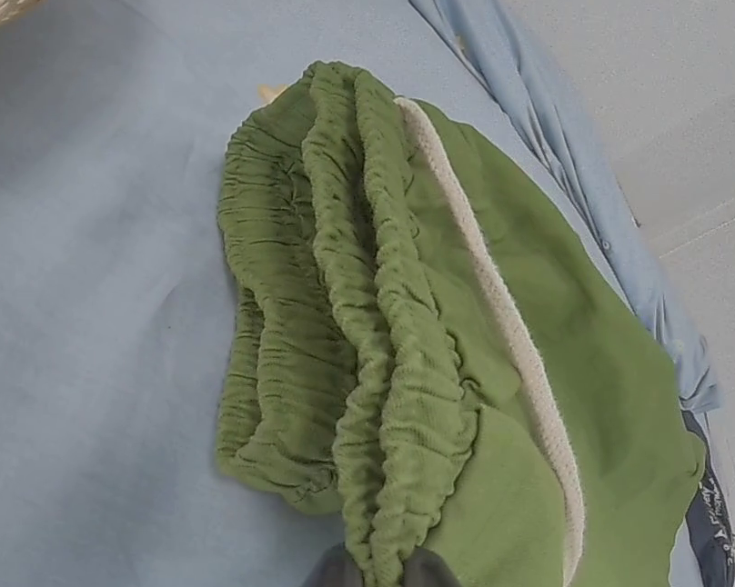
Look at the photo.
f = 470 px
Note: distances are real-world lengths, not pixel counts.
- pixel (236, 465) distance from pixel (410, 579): 6.4 centimeters.
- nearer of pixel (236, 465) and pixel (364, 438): Pixel (364, 438).
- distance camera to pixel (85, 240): 12.3 centimeters.
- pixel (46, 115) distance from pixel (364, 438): 13.7 centimeters.
